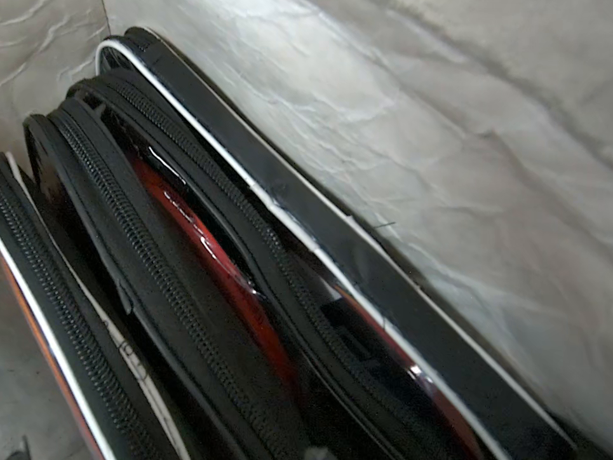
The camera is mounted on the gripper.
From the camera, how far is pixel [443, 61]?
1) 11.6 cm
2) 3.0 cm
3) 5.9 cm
1
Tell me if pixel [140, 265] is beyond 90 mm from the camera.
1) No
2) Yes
2
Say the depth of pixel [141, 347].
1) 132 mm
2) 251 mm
1
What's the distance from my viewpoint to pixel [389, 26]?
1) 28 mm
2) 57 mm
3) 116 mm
3
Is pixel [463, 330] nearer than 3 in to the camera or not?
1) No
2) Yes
1
